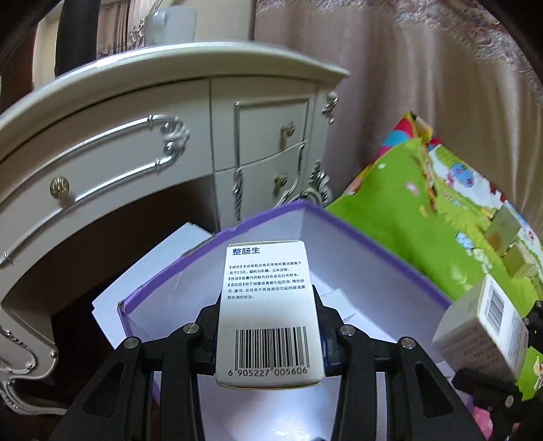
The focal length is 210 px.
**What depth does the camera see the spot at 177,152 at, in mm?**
Close to 257 mm.

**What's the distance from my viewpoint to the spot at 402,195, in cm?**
The spot at 402,195 sits about 22 cm away.

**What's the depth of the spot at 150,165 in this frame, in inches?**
Approximately 9 in.

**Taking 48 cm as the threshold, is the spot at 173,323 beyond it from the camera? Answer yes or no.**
no

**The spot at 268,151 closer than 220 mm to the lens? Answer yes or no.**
no

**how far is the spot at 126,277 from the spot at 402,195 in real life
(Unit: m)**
Roughly 0.42 m in a straight line.

